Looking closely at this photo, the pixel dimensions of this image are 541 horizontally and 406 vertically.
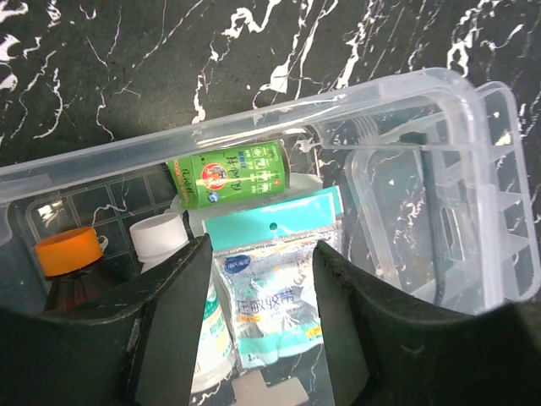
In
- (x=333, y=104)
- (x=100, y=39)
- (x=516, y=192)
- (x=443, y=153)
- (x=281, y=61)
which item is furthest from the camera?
(x=516, y=192)

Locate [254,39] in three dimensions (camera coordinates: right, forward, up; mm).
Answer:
(-6, 214, 108)

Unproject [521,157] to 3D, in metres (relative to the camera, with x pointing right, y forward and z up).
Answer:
(0.238, 0.303, 0.044)

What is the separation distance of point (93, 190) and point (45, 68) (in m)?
0.07

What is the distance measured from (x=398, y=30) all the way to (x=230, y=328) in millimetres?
245

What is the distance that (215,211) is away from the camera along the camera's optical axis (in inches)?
7.75

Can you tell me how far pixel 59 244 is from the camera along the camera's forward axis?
16.1 centimetres

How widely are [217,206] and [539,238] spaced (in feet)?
1.12

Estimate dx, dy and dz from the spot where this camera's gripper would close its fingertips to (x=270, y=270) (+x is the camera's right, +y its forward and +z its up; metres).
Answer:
(0.005, 0.049, -0.020)

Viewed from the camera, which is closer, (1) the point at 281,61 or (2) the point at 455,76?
(2) the point at 455,76

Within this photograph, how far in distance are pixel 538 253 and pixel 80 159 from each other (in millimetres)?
420

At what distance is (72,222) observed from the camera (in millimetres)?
195

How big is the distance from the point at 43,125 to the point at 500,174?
36.4 cm

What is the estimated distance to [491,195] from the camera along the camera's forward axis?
0.14 m

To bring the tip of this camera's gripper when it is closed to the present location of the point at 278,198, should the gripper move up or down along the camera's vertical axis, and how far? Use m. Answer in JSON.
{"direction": "up", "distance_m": 0.023}

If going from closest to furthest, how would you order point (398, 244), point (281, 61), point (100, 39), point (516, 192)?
1. point (100, 39)
2. point (281, 61)
3. point (398, 244)
4. point (516, 192)

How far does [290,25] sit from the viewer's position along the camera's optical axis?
8.67 inches

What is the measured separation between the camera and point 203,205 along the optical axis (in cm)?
19.2

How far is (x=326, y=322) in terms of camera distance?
0.12m

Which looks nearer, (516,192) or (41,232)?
(41,232)

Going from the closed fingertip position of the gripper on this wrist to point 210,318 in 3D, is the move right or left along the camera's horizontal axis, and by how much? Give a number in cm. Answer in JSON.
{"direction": "left", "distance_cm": 2.9}

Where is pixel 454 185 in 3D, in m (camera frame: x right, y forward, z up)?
(0.082, 0.141, 0.008)

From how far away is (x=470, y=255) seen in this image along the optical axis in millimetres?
146

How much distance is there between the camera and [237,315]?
0.653ft

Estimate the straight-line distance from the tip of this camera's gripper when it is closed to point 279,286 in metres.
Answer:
0.06

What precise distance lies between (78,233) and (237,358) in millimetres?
124

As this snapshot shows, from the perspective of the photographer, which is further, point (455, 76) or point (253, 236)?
point (253, 236)
